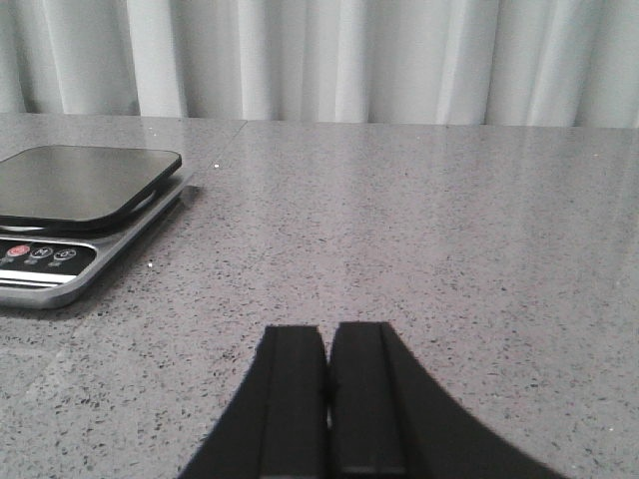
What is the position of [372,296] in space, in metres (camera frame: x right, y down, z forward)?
(0.034, 0.041, 0.292)

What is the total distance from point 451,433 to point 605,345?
8.97 inches

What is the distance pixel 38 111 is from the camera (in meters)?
0.739

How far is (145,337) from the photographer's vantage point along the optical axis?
256mm

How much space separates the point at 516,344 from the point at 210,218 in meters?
0.241

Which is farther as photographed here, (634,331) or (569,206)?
(569,206)

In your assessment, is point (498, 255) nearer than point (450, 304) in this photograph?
No

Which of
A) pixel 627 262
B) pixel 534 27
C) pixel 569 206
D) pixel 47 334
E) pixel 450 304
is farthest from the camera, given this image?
pixel 534 27

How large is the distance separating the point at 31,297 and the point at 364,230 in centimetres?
22.2

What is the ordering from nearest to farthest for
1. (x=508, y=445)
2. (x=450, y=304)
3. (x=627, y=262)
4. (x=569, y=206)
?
1. (x=508, y=445)
2. (x=450, y=304)
3. (x=627, y=262)
4. (x=569, y=206)

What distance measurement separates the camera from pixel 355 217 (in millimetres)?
396

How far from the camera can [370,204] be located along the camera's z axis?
42.2 cm

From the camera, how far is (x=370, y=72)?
2.200 ft

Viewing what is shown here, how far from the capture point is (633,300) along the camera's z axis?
0.292 metres

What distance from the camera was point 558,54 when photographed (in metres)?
0.630

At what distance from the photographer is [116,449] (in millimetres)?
194

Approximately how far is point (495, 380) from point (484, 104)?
1.731 feet

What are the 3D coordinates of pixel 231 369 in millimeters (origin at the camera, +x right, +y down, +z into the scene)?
(-41, 68, 235)

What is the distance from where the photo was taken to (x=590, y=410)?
0.705 ft

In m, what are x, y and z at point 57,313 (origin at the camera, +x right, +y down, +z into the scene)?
(-0.143, 0.047, 0.274)

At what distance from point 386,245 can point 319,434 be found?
0.929 feet

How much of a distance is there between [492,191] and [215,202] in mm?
250

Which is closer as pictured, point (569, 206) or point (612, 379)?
point (612, 379)
